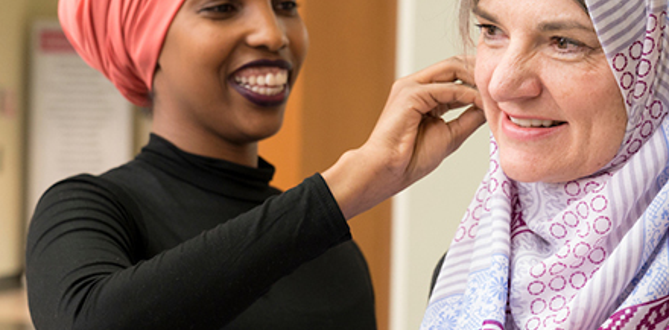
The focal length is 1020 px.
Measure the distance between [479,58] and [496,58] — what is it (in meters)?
0.04

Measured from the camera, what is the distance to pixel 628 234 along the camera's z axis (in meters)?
1.20

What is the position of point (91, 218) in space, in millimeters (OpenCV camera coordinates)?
(-349, 76, 1498)

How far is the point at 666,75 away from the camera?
119 centimetres

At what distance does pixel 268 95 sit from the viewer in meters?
1.72

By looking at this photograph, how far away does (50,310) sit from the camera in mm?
1355

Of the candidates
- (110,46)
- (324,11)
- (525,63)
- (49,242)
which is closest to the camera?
(525,63)

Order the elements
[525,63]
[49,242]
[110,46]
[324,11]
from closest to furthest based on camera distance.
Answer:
1. [525,63]
2. [49,242]
3. [110,46]
4. [324,11]

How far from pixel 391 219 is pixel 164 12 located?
1993 mm

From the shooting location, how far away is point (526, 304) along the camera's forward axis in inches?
51.9

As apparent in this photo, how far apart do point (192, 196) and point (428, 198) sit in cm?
180

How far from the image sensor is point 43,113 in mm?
9855

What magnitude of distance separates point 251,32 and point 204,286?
57 centimetres

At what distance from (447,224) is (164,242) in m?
1.97

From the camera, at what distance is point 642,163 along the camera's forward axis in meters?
1.21

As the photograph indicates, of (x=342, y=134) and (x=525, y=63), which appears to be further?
(x=342, y=134)

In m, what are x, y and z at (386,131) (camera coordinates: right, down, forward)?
(0.07, -0.05, 1.39)

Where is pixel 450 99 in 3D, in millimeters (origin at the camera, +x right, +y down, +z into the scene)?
(161, -91, 1412)

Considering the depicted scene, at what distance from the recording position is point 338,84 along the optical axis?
3.50 meters

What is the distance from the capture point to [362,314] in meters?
1.78

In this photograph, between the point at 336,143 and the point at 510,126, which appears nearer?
the point at 510,126

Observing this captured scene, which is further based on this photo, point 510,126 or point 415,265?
point 415,265

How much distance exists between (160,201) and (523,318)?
0.66m
